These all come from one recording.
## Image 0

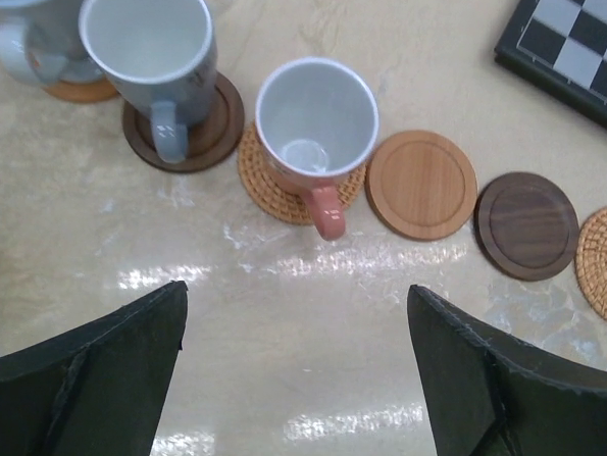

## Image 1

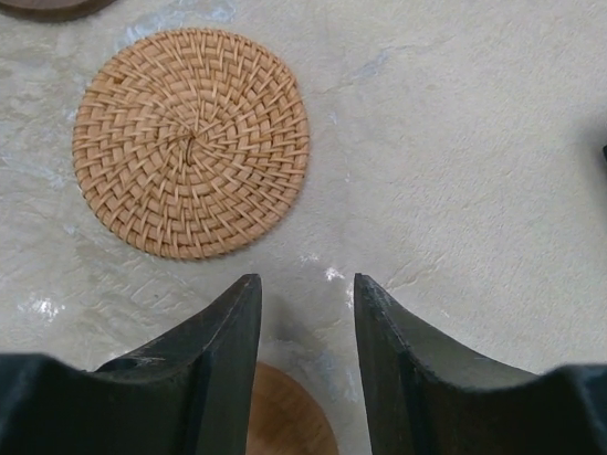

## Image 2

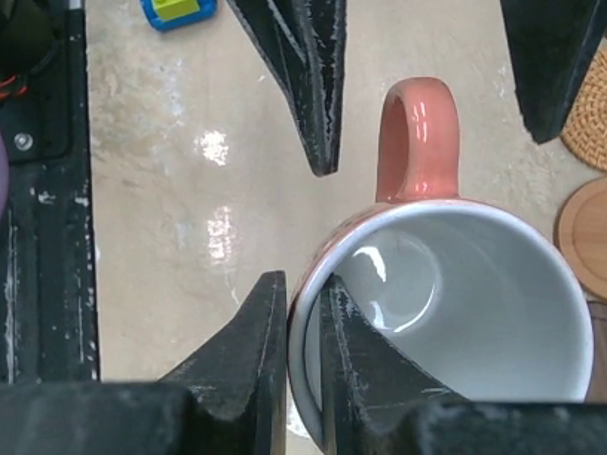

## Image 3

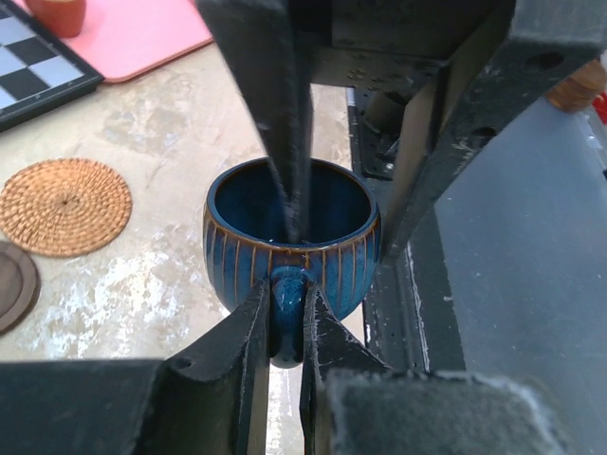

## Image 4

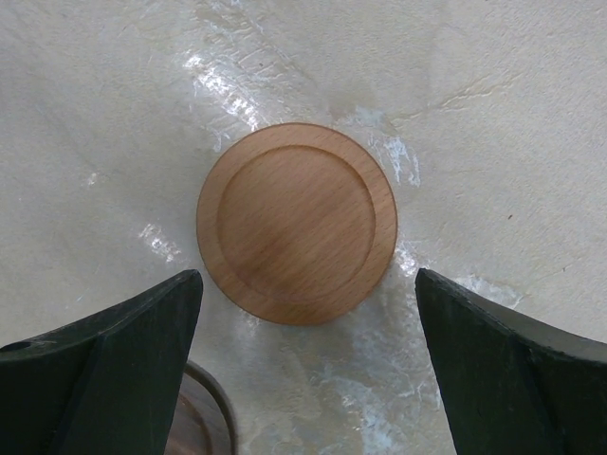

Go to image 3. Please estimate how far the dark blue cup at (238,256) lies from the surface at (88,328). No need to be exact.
229 millimetres
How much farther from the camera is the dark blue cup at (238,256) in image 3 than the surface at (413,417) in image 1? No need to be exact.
84 millimetres
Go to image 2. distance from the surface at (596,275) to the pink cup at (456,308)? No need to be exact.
272 millimetres
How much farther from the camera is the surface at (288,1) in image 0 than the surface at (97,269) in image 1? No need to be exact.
158 millimetres
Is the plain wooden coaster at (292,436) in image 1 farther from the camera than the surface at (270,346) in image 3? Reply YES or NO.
YES
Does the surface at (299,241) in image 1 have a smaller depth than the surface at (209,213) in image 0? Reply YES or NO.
YES
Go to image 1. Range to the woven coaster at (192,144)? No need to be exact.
178 millimetres
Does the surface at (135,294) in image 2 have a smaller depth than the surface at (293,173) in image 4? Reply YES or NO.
NO
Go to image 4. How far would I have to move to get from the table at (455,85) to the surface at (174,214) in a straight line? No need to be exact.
142 millimetres
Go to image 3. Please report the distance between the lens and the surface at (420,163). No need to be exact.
124 millimetres
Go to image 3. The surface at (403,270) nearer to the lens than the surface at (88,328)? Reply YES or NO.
NO
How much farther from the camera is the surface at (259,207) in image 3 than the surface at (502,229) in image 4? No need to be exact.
28 millimetres
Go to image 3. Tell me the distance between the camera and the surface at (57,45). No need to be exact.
404 millimetres
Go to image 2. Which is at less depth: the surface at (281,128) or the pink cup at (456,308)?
the pink cup at (456,308)
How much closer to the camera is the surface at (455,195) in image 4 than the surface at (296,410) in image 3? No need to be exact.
149 millimetres
